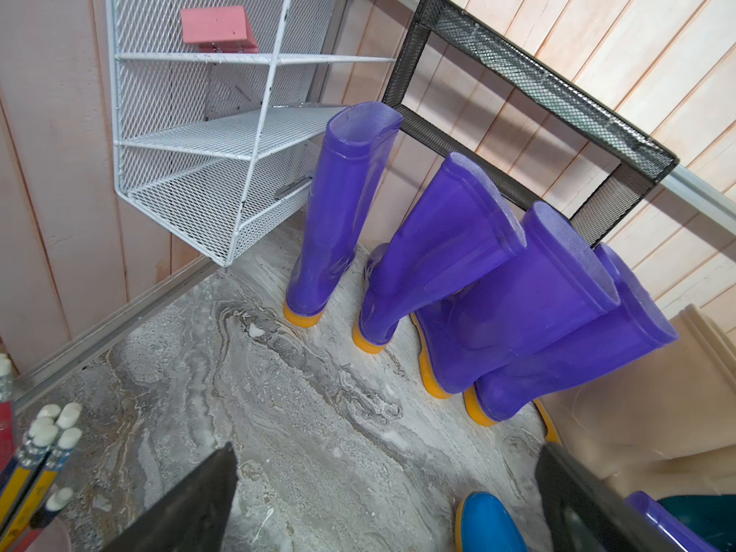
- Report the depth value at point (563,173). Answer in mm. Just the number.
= 488
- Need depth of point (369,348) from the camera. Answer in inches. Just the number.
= 18.1
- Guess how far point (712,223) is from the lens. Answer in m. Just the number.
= 0.452
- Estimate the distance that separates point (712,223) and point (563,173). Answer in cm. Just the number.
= 23.7
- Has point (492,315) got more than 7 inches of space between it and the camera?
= yes
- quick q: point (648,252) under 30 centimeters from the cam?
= no
